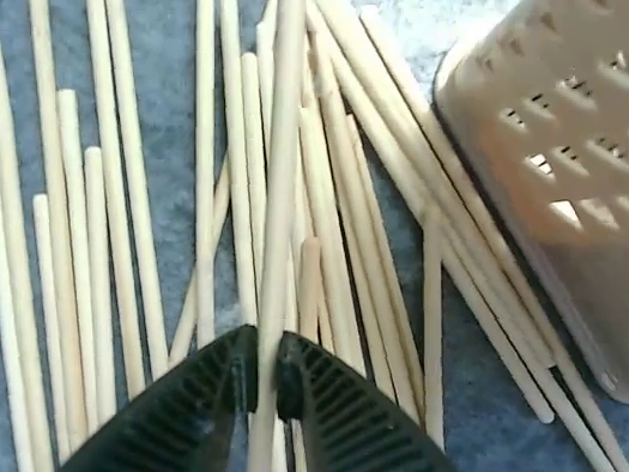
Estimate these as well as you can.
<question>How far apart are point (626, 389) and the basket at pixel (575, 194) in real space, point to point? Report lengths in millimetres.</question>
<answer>I get 86 millimetres.</answer>
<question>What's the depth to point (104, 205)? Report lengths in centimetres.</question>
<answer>Estimated at 17.4 centimetres.</answer>
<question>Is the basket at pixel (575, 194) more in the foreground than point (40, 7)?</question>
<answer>Yep.</answer>
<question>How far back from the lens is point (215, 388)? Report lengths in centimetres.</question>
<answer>About 10.4 centimetres from the camera.</answer>
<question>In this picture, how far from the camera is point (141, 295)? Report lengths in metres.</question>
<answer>Maybe 0.179 metres.</answer>
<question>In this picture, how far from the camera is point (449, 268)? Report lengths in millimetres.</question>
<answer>Around 186 millimetres.</answer>
